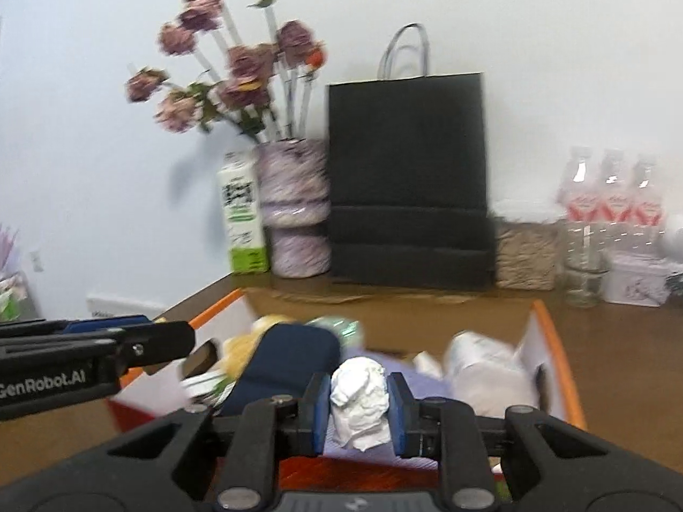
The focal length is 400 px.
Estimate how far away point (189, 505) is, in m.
0.051
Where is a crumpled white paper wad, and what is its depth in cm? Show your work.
Pixel: (360, 405)
Endpoints: (357, 356), (362, 452)
Apparent size = √((362 − 357)² + (452 − 356)²) = 96 px
Physical size ≈ 3.4 cm
Depth = focal length × physical size / apparent size = 400 × 3.4 / 96 = 14.2 cm
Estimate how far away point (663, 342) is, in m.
0.389
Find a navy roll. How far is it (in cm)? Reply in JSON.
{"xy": [285, 362], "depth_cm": 30.0}
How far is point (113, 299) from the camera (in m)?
1.102
